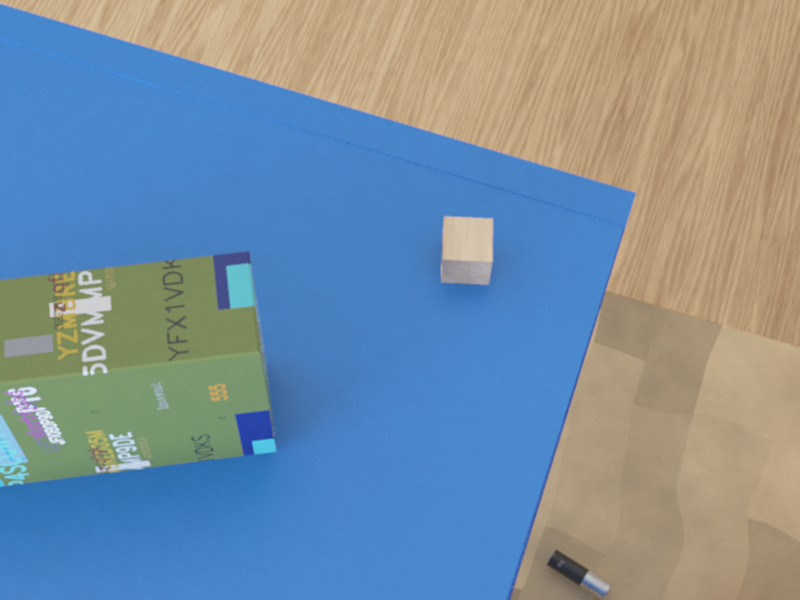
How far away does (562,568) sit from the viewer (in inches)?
44.61

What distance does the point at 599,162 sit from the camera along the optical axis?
204.5 cm

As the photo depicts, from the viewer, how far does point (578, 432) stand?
119.8cm

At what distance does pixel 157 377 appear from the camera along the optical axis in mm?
473

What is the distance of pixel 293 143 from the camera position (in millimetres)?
607

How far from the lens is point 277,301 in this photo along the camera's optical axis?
57.4cm

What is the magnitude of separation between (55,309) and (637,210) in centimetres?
160.2

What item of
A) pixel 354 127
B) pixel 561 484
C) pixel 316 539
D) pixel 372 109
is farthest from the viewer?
pixel 372 109

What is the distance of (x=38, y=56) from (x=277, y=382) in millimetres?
184

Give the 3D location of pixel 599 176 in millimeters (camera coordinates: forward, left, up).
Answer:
(2034, -275, 170)

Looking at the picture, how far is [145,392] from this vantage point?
482 millimetres

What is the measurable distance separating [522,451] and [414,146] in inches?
5.47

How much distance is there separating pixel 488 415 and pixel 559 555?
0.609 metres

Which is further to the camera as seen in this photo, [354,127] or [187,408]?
[354,127]

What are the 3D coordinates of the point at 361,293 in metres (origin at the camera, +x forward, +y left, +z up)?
(0.576, 0.015, 0.003)

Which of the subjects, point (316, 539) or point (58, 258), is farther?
point (58, 258)

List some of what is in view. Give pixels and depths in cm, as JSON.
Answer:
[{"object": "cube", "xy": [467, 250], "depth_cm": 56.4}]

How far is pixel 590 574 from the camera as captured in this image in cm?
113.0
